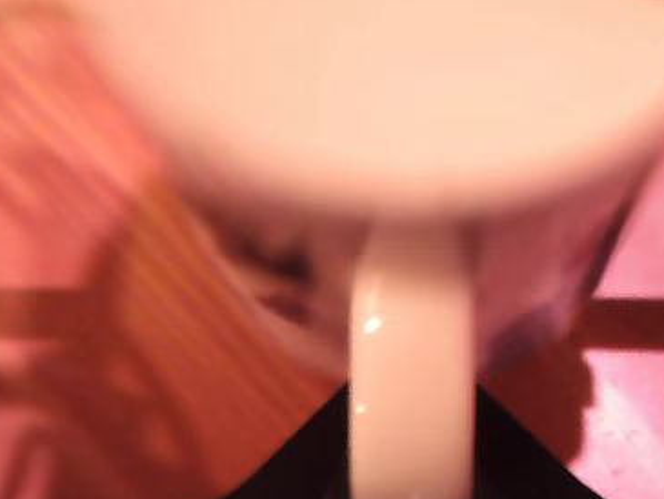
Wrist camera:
Q: From this vantage point, how far off is pixel (93, 124)?
a. 4.9 cm
b. 9.5 cm
c. 18.3 cm
A: c.
Q: Could you estimate how far pixel (599, 487) is from the camera?
a. 30.7 cm
b. 17.4 cm
c. 9.9 cm
d. 54.0 cm
A: b.
Q: Please report the distance between the lens and pixel (100, 401).
a. 13.3 cm
b. 18.8 cm
A: b.
Q: What's the camera's distance to pixel (137, 472)?
a. 11.0 cm
b. 18.8 cm
c. 32.0 cm
A: b.
Q: the camera and pixel (24, 250) less than 25 cm apart?
a. Yes
b. No
A: a.
Q: how far away is pixel (453, 487) from the camera in this shot
a. 4.6 cm
b. 2.5 cm
c. 8.6 cm
d. 1.3 cm
A: c.
